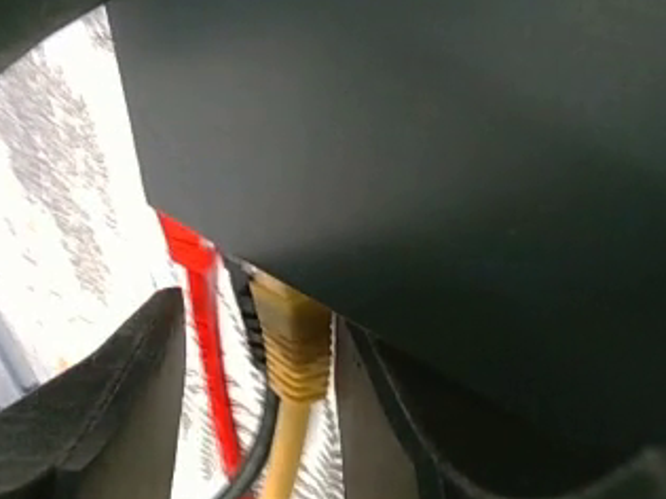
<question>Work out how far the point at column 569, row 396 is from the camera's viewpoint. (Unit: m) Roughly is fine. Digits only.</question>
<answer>0.08</answer>
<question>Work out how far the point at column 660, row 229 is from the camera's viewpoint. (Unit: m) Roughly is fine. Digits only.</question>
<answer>0.07</answer>
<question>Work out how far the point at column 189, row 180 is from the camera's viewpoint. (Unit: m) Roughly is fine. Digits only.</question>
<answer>0.13</answer>
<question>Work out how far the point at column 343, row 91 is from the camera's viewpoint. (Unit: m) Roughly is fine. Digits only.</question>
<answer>0.09</answer>
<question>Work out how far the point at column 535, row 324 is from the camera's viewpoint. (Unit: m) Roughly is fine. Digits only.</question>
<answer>0.08</answer>
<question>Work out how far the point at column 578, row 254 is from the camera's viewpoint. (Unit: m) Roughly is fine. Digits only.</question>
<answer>0.07</answer>
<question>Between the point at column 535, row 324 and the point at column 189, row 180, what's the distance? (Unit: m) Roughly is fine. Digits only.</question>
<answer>0.07</answer>
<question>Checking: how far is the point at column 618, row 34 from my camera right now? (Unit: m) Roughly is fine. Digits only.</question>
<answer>0.06</answer>
